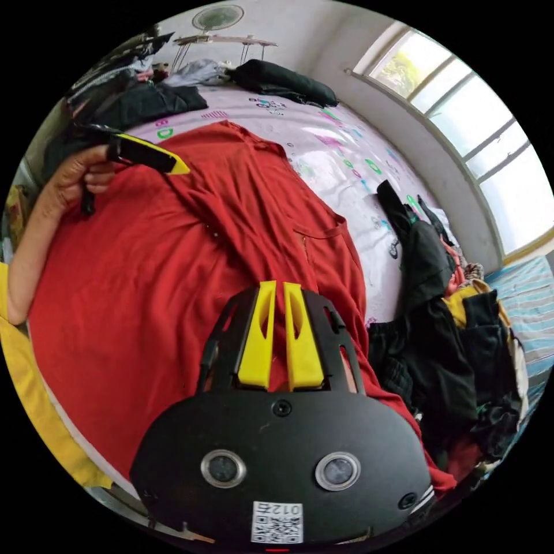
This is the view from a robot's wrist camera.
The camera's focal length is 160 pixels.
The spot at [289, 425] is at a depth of 3.9 cm.
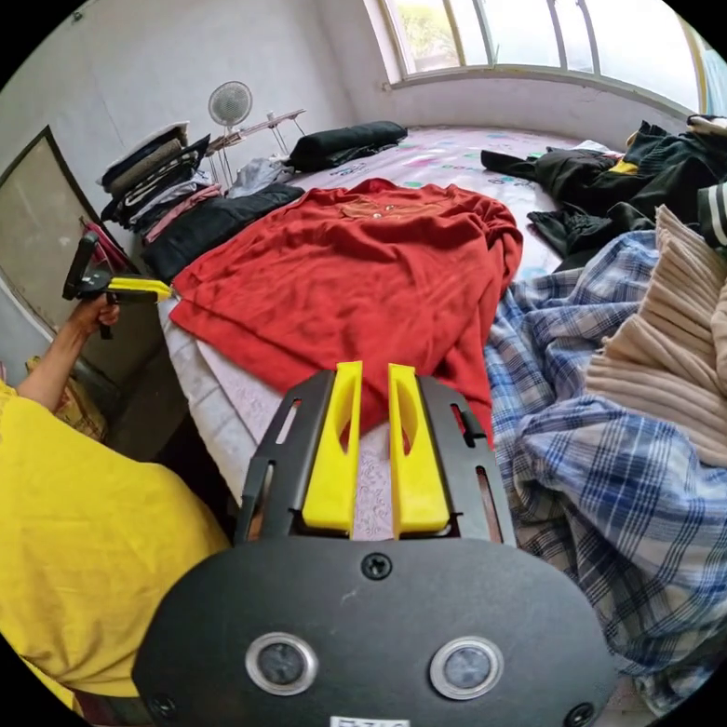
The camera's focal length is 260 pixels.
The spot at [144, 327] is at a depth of 203.3 cm.
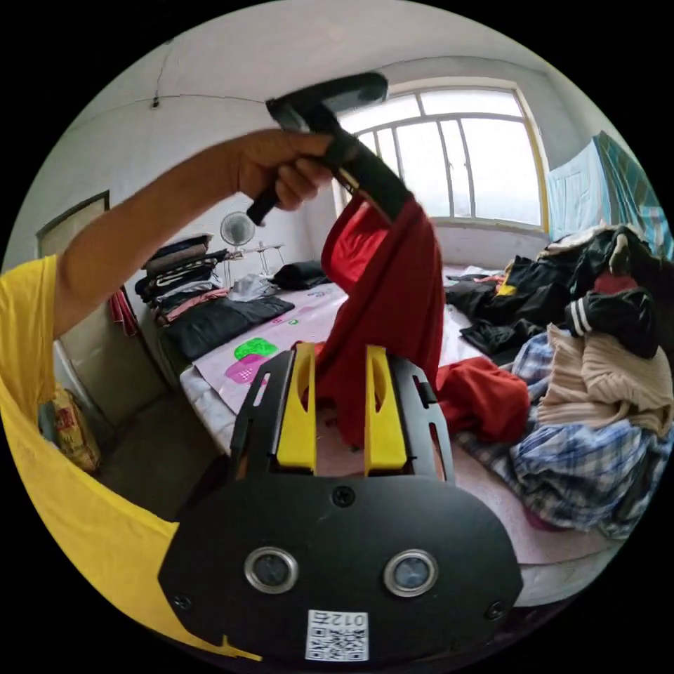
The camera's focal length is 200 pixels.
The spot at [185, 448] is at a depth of 113.3 cm.
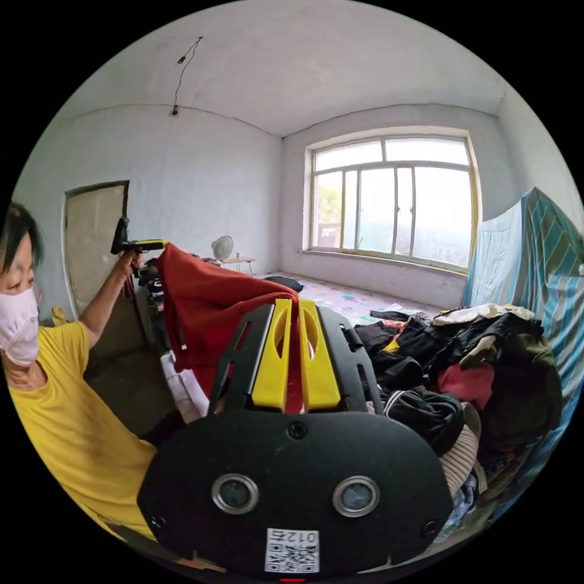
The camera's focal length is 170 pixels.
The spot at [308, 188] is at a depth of 281.6 cm.
